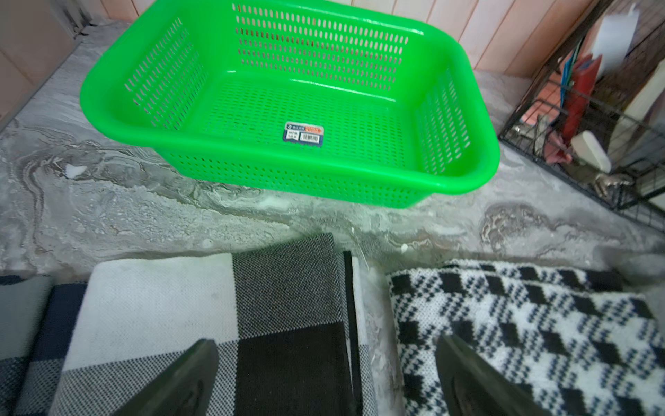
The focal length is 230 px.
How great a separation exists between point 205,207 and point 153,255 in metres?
0.064

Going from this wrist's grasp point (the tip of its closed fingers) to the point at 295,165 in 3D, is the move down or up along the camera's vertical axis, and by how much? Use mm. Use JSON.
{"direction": "up", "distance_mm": 85}

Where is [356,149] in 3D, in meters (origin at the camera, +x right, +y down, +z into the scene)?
(0.040, -0.080, 0.317)

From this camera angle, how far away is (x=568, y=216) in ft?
1.021

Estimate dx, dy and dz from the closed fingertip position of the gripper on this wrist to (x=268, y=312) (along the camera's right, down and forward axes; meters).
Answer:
(-0.051, 0.031, 0.107)

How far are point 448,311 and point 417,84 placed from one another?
292 millimetres

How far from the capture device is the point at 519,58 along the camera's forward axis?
47.3cm

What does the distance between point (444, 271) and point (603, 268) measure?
242mm

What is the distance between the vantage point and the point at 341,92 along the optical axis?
1.203ft

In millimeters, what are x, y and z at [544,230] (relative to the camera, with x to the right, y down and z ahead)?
(277, 22, 296)

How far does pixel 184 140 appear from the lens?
177 mm

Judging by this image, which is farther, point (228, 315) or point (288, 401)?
point (228, 315)

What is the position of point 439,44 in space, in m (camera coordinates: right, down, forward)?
(0.144, -0.202, 0.300)

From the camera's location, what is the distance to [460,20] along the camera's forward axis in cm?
42.6

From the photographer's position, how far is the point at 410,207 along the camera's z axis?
28.8 centimetres

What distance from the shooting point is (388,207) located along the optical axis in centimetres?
28.5

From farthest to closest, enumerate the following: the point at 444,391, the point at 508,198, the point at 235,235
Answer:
1. the point at 508,198
2. the point at 235,235
3. the point at 444,391

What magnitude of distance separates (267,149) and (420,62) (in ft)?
0.886

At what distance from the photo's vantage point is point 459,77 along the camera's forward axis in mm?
271

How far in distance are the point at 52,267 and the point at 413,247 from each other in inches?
14.01

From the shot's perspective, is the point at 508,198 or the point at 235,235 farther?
the point at 508,198

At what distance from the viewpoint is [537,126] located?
330 mm

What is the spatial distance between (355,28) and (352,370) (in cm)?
36.7

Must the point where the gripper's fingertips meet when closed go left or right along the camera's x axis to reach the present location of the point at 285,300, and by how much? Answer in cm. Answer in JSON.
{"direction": "left", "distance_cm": 3.7}

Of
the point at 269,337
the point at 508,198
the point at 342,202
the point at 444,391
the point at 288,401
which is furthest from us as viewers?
the point at 508,198

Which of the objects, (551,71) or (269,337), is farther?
(551,71)

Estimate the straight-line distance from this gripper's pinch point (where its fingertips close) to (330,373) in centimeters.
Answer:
11.3
